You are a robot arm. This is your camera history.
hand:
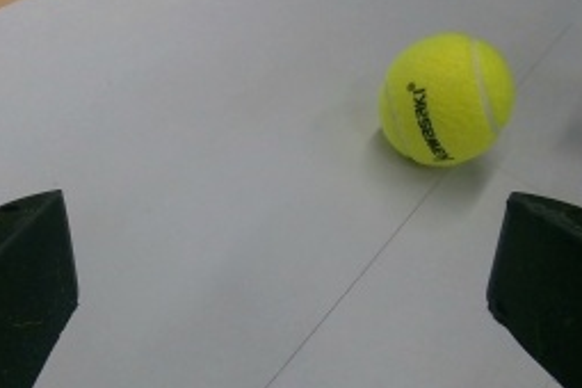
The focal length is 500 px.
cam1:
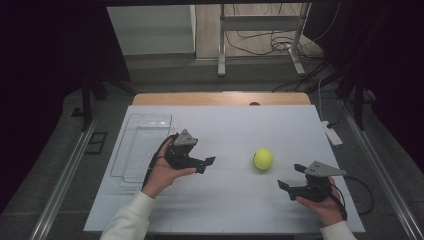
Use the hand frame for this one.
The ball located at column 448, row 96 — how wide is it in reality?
about 64 mm
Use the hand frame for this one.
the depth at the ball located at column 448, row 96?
about 232 mm
